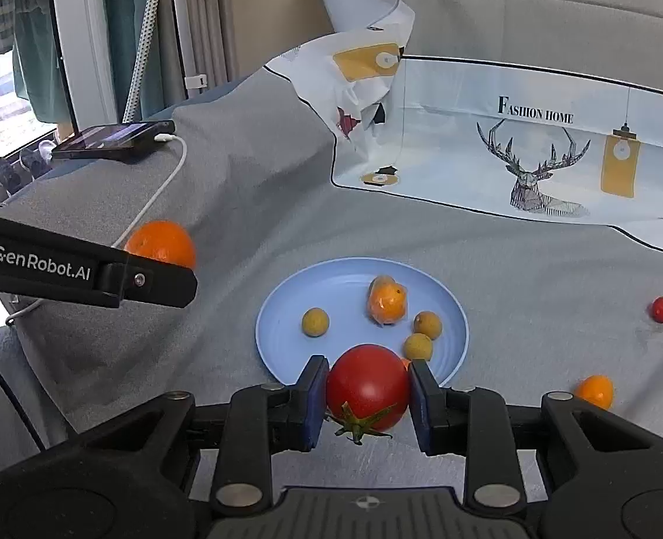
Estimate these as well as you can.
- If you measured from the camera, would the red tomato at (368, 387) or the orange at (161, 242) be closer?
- the red tomato
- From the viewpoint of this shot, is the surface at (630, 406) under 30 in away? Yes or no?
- yes
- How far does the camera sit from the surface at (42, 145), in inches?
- 80.3 in
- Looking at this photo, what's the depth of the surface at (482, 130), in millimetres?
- 667 mm
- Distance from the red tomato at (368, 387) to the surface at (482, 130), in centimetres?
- 64.7 cm
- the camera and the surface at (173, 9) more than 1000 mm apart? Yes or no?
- no
